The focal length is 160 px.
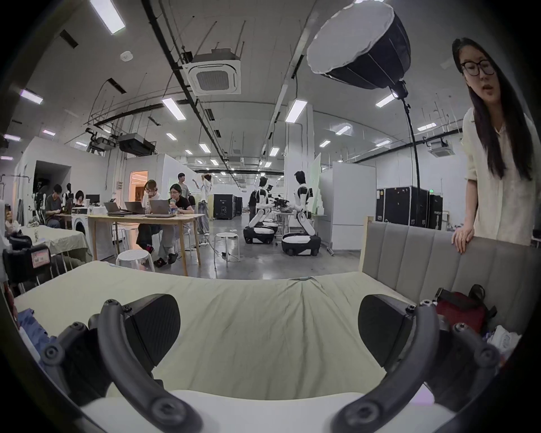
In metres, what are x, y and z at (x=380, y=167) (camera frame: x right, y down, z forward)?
(5.448, -2.457, 6.545)

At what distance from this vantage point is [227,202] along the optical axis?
7874 millimetres

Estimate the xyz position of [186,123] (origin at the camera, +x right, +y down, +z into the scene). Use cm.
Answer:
(-403.1, -446.8, 621.5)

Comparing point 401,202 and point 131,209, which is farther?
point 401,202

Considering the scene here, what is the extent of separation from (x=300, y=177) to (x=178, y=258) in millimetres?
2554

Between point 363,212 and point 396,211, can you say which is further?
point 396,211

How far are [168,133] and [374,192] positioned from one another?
368.95 inches

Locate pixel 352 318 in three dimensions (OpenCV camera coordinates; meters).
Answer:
(0.320, 0.397, 0.495)

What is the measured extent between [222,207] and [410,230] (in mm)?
7879

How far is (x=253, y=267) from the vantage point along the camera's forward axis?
224.3 cm

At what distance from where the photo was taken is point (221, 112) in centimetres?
595.1

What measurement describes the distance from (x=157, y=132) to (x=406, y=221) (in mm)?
10821

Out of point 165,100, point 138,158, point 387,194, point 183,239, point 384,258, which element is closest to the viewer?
point 384,258

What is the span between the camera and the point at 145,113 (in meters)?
4.767

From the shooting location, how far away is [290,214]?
139.56 inches

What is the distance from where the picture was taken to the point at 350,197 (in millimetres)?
2839

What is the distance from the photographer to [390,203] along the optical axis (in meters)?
3.435

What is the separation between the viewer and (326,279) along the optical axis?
0.870m

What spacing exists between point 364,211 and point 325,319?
2.911 meters

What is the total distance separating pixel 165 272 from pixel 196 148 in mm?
8051

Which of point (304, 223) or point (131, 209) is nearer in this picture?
point (131, 209)

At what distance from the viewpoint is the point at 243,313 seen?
55.6 cm

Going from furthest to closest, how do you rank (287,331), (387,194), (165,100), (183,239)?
(387,194)
(165,100)
(183,239)
(287,331)
